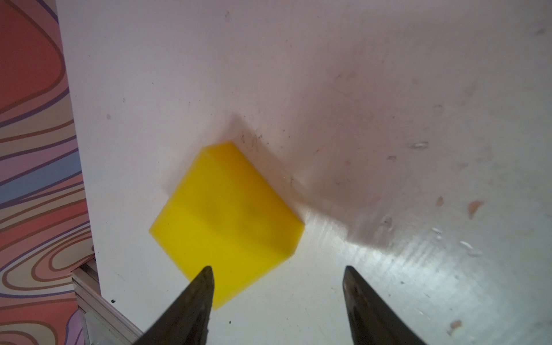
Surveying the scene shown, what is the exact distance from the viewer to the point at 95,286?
0.28 m

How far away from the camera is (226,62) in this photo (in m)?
0.11

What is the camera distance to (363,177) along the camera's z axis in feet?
0.33

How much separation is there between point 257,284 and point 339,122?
0.414ft

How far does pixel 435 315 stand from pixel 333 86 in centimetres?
12.6

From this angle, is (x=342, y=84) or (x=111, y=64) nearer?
(x=342, y=84)

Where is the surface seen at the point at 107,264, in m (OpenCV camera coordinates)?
(-0.213, 0.111, 0.240)

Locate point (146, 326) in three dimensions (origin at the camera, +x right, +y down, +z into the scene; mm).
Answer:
(-166, 186, 244)

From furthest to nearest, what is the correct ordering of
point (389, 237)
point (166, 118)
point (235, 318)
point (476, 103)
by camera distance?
point (235, 318) → point (166, 118) → point (389, 237) → point (476, 103)

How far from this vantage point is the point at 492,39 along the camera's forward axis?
7.0 cm

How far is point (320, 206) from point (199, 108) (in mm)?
96

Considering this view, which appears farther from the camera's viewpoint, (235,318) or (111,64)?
(235,318)

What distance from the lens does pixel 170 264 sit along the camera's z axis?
18.7 cm

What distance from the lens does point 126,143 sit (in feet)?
0.54

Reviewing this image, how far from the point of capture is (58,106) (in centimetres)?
22.0

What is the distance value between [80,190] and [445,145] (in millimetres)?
395

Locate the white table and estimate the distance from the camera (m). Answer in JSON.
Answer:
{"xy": [388, 89], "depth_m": 0.086}

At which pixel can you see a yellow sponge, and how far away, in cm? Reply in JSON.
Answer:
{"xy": [227, 221], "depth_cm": 10.8}

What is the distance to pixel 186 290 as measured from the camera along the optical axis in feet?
0.25
